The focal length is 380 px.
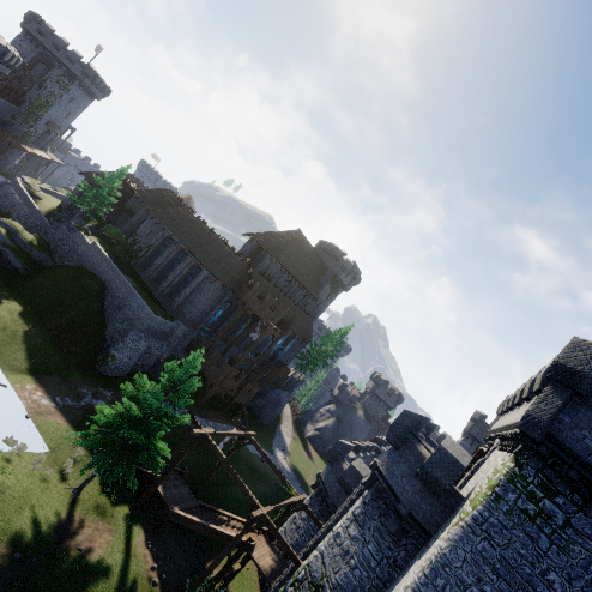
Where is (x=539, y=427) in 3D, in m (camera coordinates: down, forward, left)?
(4.33, 11.96, -8.08)

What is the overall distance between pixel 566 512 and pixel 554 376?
167 inches

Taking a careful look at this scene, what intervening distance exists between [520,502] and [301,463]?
163 feet

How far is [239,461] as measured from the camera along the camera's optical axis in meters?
41.1

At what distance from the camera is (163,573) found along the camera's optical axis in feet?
75.6

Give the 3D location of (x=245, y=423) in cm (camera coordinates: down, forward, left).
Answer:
(1719, 5238, 661)

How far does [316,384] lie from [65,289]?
157 ft

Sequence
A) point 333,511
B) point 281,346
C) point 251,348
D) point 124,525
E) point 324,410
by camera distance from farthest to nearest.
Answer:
point 324,410 → point 281,346 → point 251,348 → point 333,511 → point 124,525

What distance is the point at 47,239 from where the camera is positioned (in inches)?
1816

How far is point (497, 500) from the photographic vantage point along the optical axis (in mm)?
12246

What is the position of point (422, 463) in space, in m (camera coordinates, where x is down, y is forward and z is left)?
(7.76, 17.28, -5.92)

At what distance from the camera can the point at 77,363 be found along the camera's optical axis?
34.2 m

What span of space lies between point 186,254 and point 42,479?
2620 centimetres

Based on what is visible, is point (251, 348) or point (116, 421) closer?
point (116, 421)

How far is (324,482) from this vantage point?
3074 cm

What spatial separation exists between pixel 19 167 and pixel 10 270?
4219 centimetres

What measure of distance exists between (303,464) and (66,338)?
37.9 meters

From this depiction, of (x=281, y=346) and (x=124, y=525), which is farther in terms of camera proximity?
(x=281, y=346)

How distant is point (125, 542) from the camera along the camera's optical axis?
74.4 ft

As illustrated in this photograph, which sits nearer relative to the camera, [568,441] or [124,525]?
[568,441]

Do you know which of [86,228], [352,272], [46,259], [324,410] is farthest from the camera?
[324,410]

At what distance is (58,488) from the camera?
2337 cm

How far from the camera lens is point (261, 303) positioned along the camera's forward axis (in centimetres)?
4054
